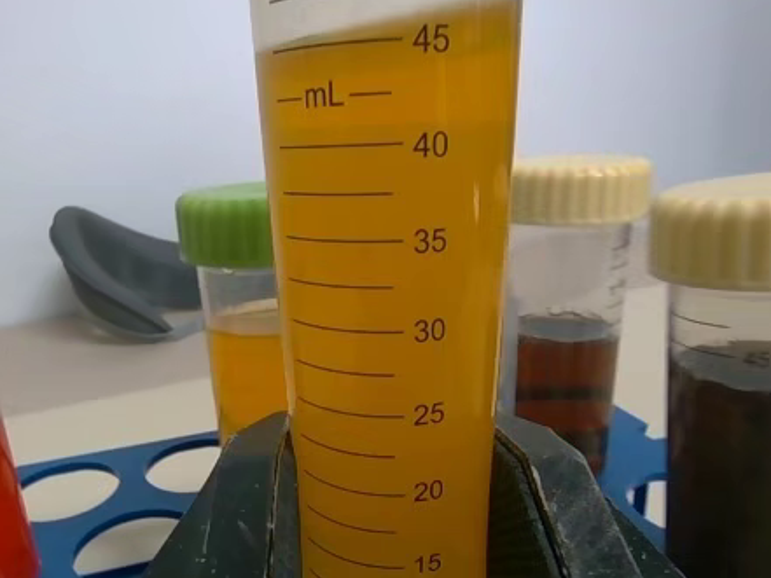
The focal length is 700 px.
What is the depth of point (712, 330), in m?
0.109
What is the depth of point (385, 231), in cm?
7.1
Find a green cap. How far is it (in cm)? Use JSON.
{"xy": [222, 219], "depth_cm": 13.6}
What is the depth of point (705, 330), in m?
0.110
